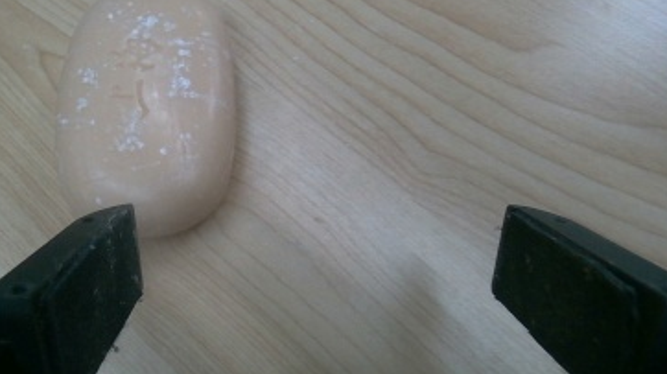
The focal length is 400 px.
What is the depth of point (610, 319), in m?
0.064
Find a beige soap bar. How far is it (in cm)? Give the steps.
Position in the image: (146, 93)
Edge pixels: (58, 111), (234, 111)
Apparent size = 234 - 58 = 176 px
Physical size ≈ 5.4 cm
Depth = focal length · physical size / apparent size = 400 · 5.4 / 176 = 12.3 cm
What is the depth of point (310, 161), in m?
0.139
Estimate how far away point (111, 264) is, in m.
0.081
